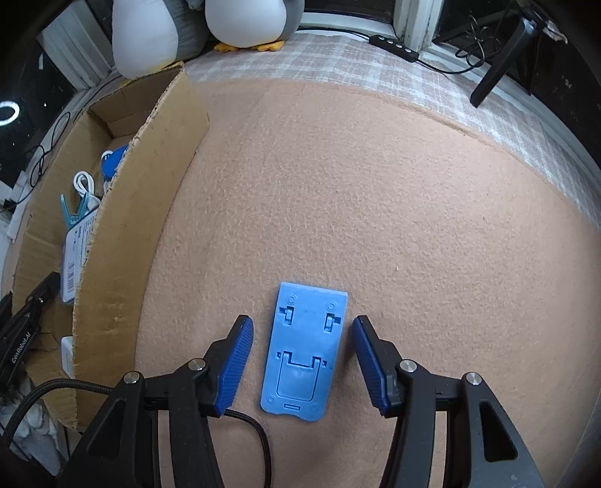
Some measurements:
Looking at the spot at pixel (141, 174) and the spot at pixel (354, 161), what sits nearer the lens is the spot at pixel (141, 174).
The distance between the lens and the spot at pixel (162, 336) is 5.1 inches.
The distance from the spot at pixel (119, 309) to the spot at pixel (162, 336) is 1.4 inches.
